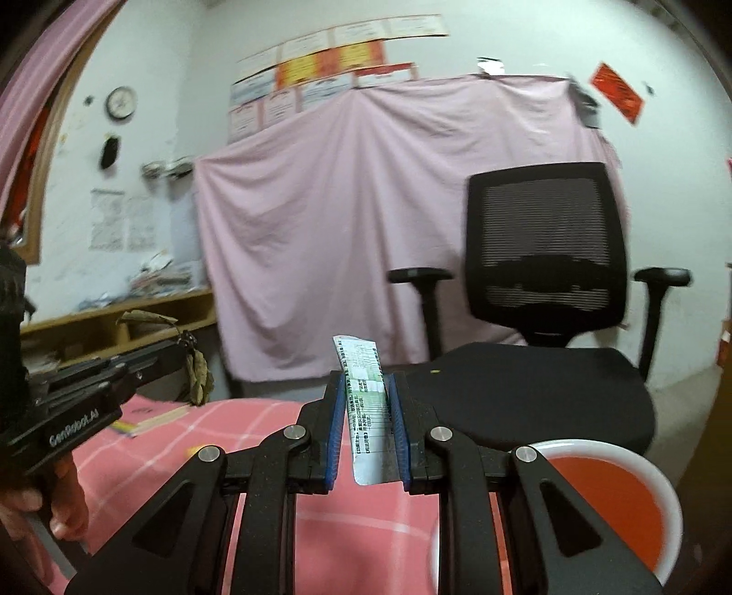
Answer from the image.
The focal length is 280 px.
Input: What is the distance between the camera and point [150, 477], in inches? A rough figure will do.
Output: 8 in
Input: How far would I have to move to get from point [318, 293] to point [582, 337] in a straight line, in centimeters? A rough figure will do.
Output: 112 cm
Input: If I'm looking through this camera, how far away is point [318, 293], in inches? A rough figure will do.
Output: 43 in
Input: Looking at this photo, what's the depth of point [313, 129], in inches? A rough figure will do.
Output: 40 in
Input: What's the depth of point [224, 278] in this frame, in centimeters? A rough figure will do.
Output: 114 cm
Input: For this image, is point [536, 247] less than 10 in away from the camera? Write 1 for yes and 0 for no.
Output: 0
